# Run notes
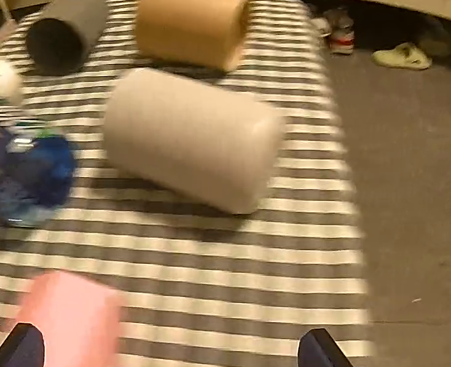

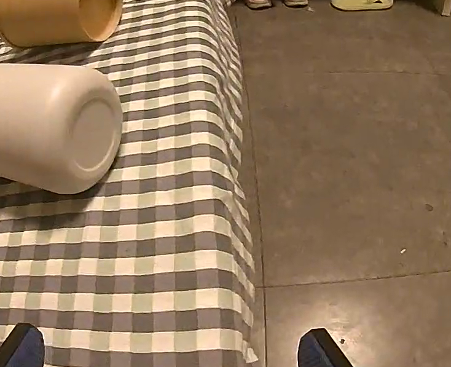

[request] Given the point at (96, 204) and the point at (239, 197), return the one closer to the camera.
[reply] The point at (96, 204)
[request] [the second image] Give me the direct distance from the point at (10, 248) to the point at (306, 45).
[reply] About 1092 mm
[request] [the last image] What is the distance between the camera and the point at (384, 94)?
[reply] About 954 mm
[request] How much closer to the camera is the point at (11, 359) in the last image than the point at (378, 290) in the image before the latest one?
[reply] 663 mm
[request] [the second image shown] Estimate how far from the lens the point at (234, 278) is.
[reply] About 175 mm
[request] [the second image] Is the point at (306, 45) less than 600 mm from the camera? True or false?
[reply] False
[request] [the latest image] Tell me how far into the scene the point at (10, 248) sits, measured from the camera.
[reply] About 188 mm
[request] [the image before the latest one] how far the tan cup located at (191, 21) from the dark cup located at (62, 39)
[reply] About 134 mm
